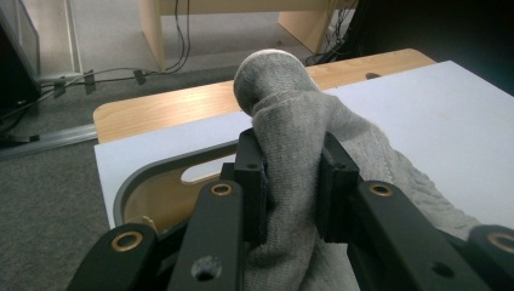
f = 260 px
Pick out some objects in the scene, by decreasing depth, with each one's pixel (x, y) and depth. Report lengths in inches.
1. black monitor: [20, 73], 44.4 in
2. black monitor: [478, 35], 40.4 in
3. wooden desk: [123, 119], 15.4 in

